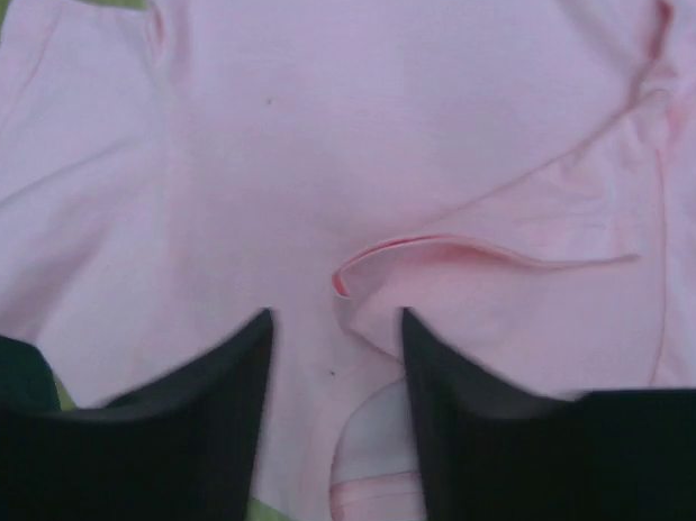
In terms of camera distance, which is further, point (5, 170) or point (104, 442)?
point (5, 170)

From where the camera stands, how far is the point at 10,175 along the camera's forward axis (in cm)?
23.7

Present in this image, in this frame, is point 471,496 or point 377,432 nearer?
point 471,496

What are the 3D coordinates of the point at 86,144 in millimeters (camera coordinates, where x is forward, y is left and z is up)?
(236, 140, 62)

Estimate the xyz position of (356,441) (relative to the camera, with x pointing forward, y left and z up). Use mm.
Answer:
(224, -5, -92)

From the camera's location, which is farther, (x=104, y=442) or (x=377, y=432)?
(x=377, y=432)

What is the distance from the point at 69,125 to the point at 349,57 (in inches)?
6.05

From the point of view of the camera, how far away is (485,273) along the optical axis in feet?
0.734

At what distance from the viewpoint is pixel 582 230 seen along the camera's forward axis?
223 millimetres

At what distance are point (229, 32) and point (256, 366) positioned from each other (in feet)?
0.633

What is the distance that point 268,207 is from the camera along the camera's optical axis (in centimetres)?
23.0

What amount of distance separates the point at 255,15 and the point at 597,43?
0.179 m

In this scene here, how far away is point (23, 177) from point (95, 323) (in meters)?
0.088

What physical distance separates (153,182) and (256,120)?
6.3cm

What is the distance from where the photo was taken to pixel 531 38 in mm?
229

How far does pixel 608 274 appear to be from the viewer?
0.727ft

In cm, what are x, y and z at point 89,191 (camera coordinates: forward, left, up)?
(23.5, 13.7, 3.7)

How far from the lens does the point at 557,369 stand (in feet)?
0.722

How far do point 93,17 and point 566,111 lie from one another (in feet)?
0.839

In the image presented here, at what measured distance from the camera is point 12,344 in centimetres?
22.8

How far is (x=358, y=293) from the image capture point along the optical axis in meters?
0.227
